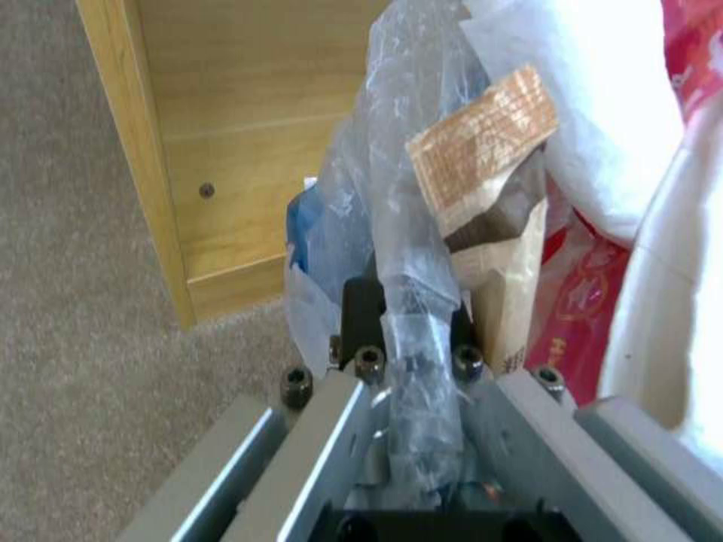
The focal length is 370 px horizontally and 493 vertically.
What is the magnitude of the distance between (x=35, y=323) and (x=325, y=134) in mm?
372

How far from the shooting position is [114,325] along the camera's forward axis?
0.426 meters

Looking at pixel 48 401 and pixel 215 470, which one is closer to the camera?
pixel 215 470

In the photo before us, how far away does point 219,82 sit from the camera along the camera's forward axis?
18.16 inches

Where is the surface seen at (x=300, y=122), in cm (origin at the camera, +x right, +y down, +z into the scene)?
(-7.9, -14.9, 48.1)

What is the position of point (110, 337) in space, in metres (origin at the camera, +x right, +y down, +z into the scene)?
(-0.290, 0.056, 0.420)

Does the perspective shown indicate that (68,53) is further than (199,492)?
Yes

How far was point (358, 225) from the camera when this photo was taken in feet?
0.483

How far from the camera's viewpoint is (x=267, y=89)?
0.481m

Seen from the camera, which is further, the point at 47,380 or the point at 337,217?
the point at 47,380

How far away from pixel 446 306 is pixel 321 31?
0.516 m

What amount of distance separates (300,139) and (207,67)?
5.29 inches

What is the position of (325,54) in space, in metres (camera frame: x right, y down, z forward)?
(-0.051, -0.237, 0.528)

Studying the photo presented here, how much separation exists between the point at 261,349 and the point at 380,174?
38.4 centimetres

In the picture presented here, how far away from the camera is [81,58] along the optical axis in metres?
0.516

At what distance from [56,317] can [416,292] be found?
0.471m

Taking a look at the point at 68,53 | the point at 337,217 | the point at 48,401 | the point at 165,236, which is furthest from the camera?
the point at 68,53

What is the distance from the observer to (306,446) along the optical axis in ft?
0.243

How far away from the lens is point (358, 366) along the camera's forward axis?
0.098m

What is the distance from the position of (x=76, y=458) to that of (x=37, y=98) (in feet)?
1.179

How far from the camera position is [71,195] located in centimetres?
45.5

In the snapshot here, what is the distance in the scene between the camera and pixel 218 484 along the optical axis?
6.8 centimetres

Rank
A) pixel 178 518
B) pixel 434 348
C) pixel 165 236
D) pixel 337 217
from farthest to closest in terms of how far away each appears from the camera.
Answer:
pixel 165 236 > pixel 337 217 > pixel 434 348 > pixel 178 518
